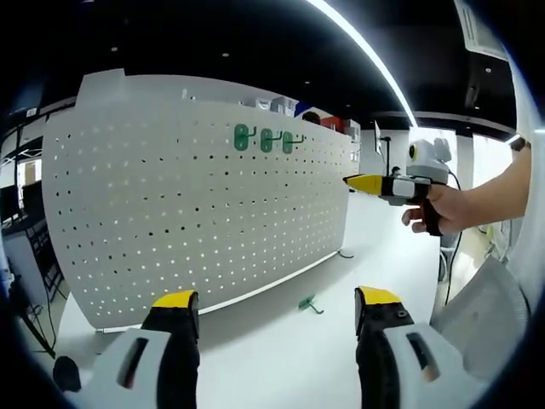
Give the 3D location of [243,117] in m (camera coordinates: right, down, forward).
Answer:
(-0.052, -0.151, 0.270)

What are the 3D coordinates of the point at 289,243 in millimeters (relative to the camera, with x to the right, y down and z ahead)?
(32, 79, 400)

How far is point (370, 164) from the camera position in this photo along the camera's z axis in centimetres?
469.5

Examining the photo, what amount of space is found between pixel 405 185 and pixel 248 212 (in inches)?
10.09

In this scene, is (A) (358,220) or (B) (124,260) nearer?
(B) (124,260)

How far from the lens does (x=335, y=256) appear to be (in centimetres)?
54.1

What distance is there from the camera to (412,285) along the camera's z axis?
0.342 metres

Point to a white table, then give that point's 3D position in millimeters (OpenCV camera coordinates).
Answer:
[281, 358], at (10, 230, 205)

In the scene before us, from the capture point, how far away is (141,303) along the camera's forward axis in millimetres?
210

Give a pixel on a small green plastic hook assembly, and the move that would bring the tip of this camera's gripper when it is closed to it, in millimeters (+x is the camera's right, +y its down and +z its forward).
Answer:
[309,303], offset (74, 146, 204)

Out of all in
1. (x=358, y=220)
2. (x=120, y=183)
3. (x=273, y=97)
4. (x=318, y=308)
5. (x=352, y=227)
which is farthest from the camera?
(x=273, y=97)

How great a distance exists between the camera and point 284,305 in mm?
332

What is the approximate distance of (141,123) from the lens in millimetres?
174

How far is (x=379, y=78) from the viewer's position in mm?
2394

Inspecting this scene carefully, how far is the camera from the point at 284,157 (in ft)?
1.125

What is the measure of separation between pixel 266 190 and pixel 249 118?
0.133 metres

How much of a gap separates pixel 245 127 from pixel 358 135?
4978mm

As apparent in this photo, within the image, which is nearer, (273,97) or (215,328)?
(215,328)

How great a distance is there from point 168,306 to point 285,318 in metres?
0.281

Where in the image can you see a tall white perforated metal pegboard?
[170, 204]
